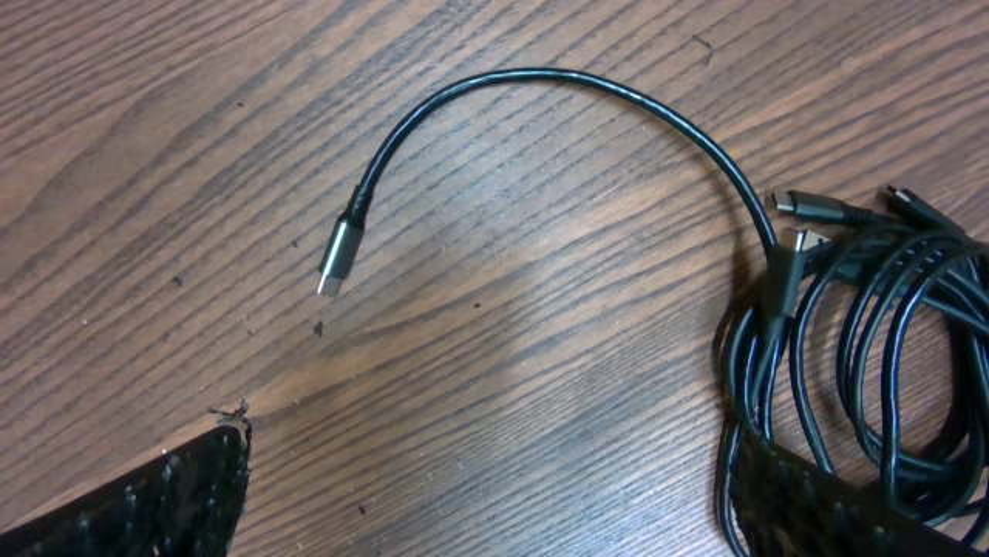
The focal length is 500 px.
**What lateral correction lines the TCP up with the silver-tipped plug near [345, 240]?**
left by 0.058 m

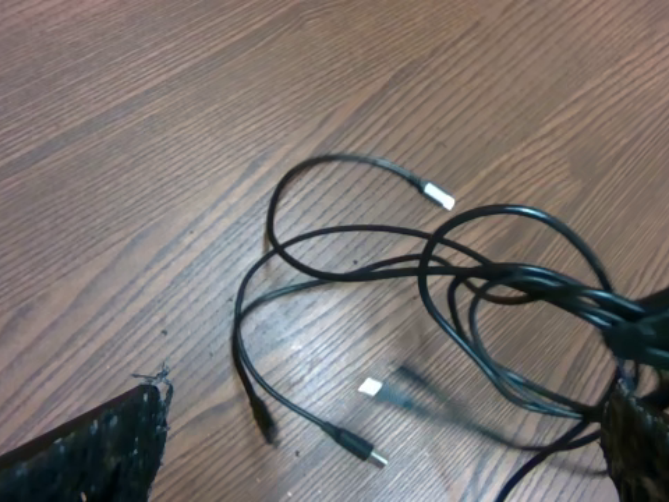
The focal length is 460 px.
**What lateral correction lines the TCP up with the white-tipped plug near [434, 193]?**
right by 0.037 m

